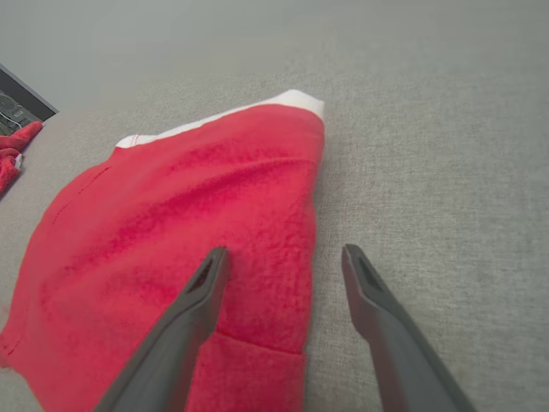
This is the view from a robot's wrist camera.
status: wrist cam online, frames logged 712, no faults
Q1. Please identify which of the spot at pixel (406,48) and the spot at pixel (174,229) is nearest the camera.
A1. The closer one is the spot at pixel (174,229).

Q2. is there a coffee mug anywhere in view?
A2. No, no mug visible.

Q3. I'd like the distance from the camera to the spot at pixel (522,373).
A3. That's 8.6 centimetres.

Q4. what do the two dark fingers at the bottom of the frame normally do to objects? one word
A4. Grip

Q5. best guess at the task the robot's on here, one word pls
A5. Folding

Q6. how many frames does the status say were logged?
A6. The status says 712 frames were logged.

